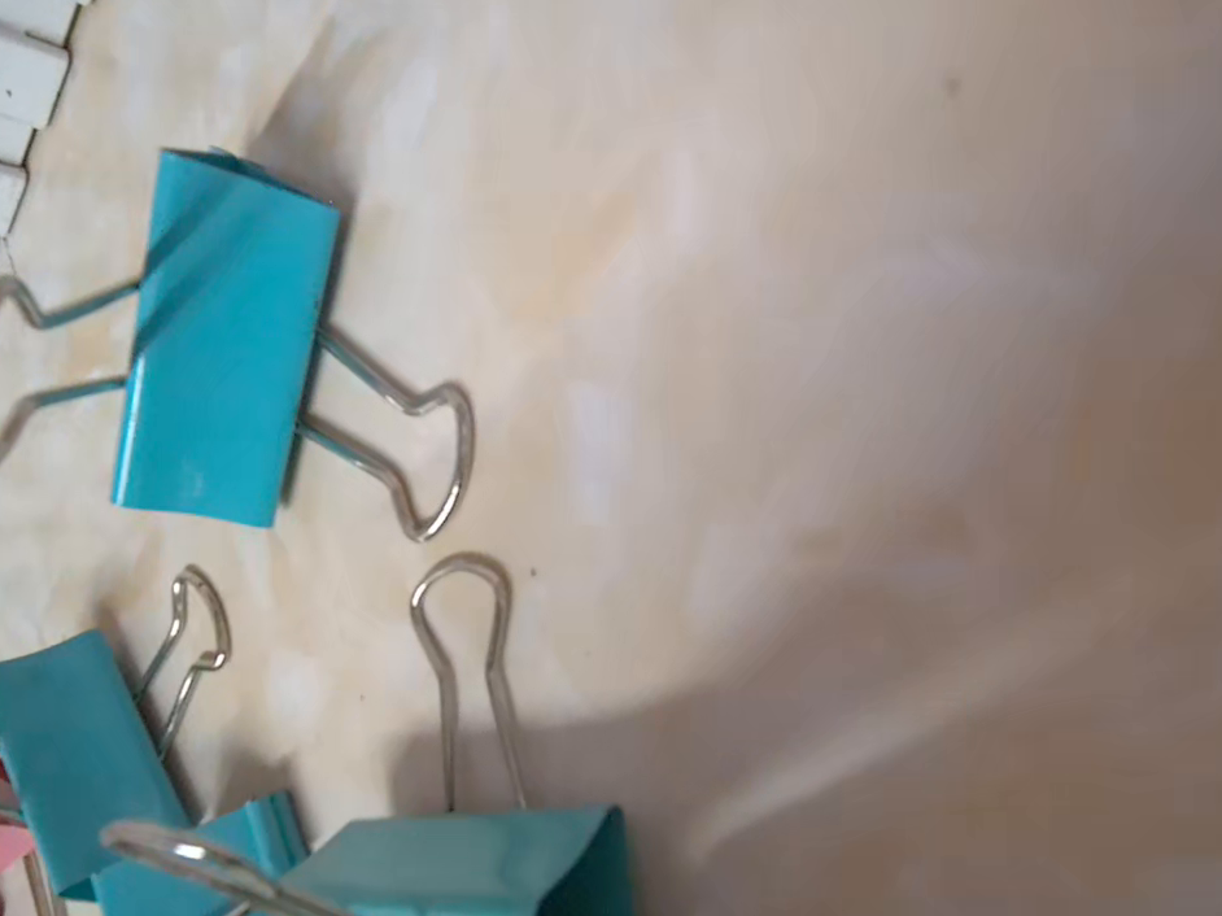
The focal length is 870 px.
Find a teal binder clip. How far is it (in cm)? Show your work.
Location: (235, 275)
Opposite edges: (200, 514), (248, 163)
Apparent size = sqrt((248 - 200)^2 + (514 - 163)^2) = 354 px
Actual size: about 5.1 cm
Depth = focal length * actual size / apparent size = 870 * 5.1 / 354 = 12.5 cm
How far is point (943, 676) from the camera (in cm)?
8.7
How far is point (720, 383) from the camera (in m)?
0.100
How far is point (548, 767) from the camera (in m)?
0.120
